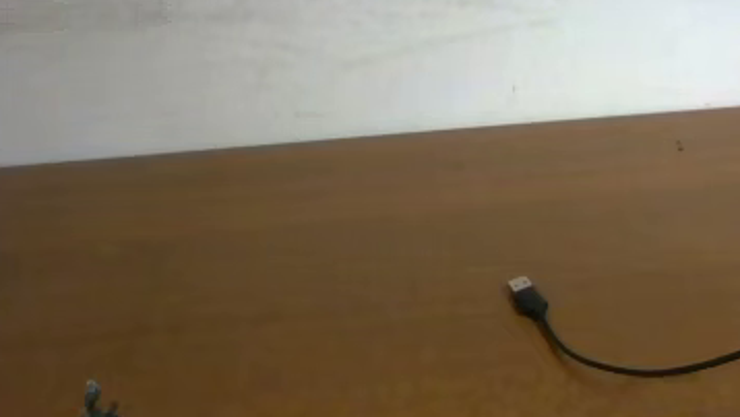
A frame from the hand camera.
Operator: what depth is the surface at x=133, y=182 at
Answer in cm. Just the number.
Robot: 57.9
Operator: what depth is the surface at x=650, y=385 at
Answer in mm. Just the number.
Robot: 317
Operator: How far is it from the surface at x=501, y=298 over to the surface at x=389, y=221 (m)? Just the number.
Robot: 0.120
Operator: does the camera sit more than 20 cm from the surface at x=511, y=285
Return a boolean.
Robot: true
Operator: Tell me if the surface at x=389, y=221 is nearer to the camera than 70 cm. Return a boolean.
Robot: true
